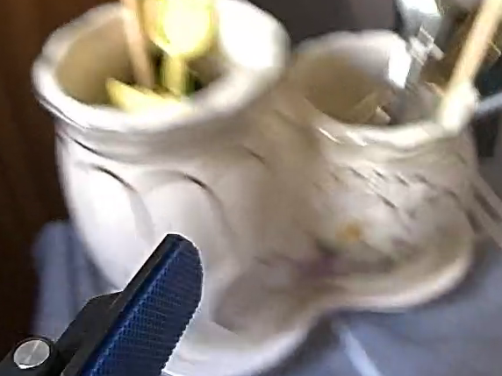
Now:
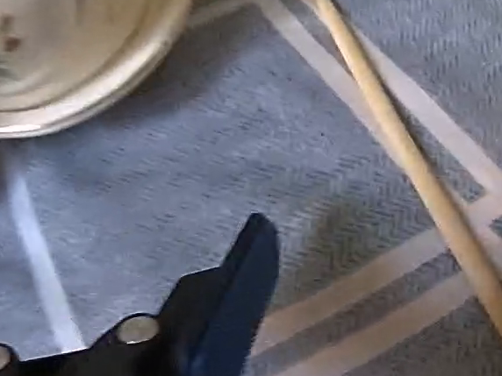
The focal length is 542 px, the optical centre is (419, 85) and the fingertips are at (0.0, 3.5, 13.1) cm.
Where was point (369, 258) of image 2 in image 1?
out of view
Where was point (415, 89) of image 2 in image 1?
out of view
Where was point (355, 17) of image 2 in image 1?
out of view
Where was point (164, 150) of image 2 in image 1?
[453, 324]
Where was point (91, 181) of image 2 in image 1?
[408, 340]
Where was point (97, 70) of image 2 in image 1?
[429, 276]
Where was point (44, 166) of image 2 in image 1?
[369, 329]
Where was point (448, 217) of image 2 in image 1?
out of view
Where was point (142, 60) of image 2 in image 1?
[456, 271]
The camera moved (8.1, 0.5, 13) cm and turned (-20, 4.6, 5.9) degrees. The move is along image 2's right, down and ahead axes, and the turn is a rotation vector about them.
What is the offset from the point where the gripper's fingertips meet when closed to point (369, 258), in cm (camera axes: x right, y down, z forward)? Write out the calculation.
In image 1: out of view, so can't triangulate
Estimated depth ≈ 13.6 cm
Right of the camera ≈ -1.3 cm
Down from the camera ≈ 4.5 cm
Offset = (right, down, depth) − fingertips = (-1.3, 4.5, 13.6) − (0.0, 3.5, 13.1) = (-1.3, 1.0, 0.5) cm
Would closing now pinch that exact spot? maybe
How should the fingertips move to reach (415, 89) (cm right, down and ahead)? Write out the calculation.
In image 1: out of view, so can't triangulate
Estimated depth ≈ 17.2 cm
Right of the camera = (x − centre x) × depth / focal length = (415 − 419) × 17.2 / 542 = -0.1 cm
Down from the camera = (y − centre y) × depth / focal length = (89 − 85) × 17.2 / 542 = 0.1 cm
Offset = (right, down, depth) − fingertips = (-0.1, 0.1, 17.2) − (0.0, 3.5, 13.1) = (-0.1, -3.4, 4.1) cm
Would closing now pinch that exact spot? no
